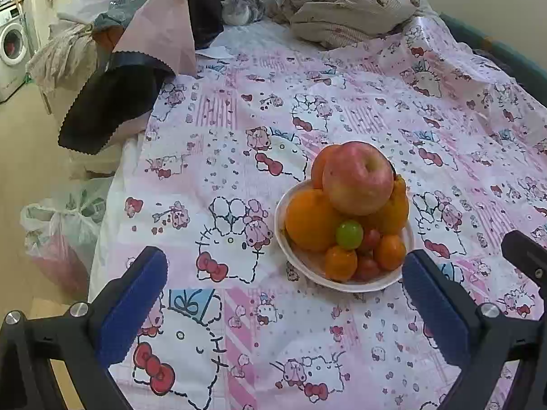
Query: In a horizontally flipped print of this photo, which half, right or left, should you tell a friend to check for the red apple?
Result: left
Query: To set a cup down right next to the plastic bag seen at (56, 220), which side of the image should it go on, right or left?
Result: left
